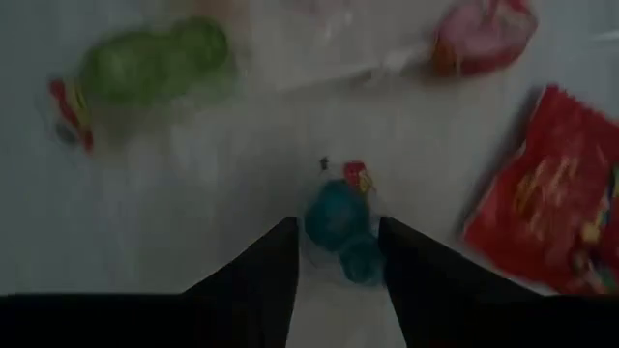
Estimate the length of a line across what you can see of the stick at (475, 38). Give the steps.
Actual size ≈ 2.9 cm
Edges: (433, 38), (530, 38)
Size in the image = 530 − 433 = 97 px
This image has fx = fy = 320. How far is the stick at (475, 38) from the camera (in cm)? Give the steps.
Depth = focal length × actual size / size in the image = 320 × 2.9 / 97 = 9.6 cm
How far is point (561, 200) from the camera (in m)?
0.113
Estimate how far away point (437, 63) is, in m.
0.110
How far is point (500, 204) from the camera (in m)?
0.117
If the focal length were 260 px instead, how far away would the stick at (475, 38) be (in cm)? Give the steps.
Depth = focal length × actual size / size in the image = 260 × 2.9 / 97 = 7.8 cm
